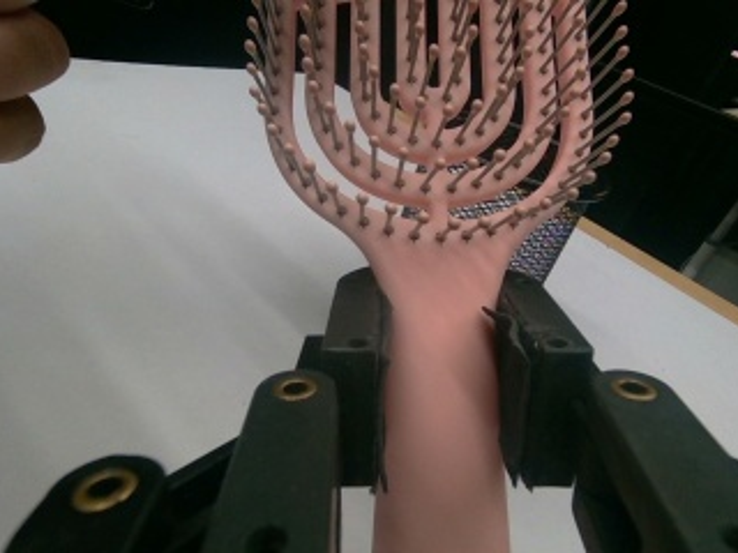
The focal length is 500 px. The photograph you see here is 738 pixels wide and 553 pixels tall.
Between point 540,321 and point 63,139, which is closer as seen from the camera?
point 540,321

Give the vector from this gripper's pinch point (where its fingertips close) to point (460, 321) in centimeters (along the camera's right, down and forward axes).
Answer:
(0.2, 0.1, -2.5)

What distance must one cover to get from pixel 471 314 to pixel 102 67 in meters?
0.458

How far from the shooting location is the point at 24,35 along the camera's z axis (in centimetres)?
11.9

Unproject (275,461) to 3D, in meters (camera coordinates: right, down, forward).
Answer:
(-0.010, 0.021, 0.056)

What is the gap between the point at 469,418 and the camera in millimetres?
85

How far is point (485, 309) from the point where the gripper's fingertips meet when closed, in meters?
0.025

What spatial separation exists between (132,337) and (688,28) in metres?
1.551

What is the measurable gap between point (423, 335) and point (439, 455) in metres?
0.020

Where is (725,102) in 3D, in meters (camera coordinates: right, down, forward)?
(0.922, -0.451, 1.247)

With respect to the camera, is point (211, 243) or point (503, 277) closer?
point (503, 277)

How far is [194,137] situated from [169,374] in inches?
9.15

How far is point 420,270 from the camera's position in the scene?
0.290 feet

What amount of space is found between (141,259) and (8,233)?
0.057 metres

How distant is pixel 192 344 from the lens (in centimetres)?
21.0

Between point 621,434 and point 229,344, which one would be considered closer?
point 621,434

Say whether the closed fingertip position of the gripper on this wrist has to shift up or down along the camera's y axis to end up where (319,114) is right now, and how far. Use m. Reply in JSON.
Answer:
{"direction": "up", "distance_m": 0.035}

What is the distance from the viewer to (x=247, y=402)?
0.638 ft

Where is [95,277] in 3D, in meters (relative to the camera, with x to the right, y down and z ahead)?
(-0.121, 0.001, 0.227)

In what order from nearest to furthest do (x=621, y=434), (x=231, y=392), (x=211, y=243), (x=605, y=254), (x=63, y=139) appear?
(x=621, y=434)
(x=231, y=392)
(x=211, y=243)
(x=63, y=139)
(x=605, y=254)

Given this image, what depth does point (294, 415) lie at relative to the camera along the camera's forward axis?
0.064 meters

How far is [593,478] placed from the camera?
68 millimetres

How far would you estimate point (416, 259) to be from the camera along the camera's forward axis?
3.48 inches

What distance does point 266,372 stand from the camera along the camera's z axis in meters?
0.209

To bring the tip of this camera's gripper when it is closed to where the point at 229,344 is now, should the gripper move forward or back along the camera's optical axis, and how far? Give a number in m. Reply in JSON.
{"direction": "forward", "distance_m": 0.104}

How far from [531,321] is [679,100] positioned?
113.0 cm

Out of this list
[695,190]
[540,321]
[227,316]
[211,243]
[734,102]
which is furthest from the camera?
[695,190]
